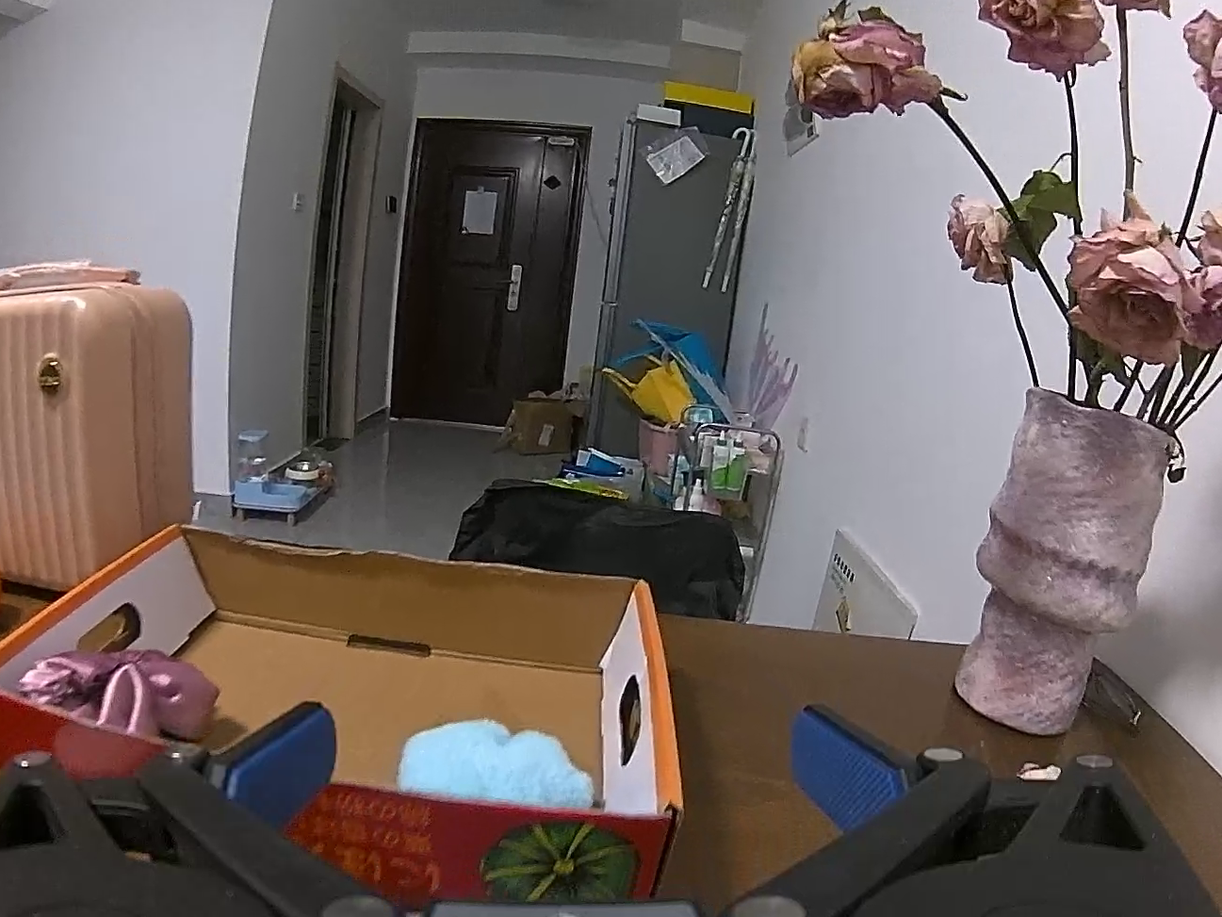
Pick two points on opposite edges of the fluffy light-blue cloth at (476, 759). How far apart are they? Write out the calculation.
True span ~ 8.6 cm
Opposite edges: (402, 752), (584, 771)
Apparent span = sqrt((584 - 402)**2 + (771 - 752)**2) = 183 px
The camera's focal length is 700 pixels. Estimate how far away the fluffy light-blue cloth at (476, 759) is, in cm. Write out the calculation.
Distance from the camera = focal length * true span / apparent span = 700 * 8.6 / 183 = 32.9 cm
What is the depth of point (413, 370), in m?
4.601
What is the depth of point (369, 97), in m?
3.199
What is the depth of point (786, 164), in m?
2.022
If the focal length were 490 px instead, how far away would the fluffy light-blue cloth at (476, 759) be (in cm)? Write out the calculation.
Distance from the camera = focal length * true span / apparent span = 490 * 8.6 / 183 = 23.0 cm
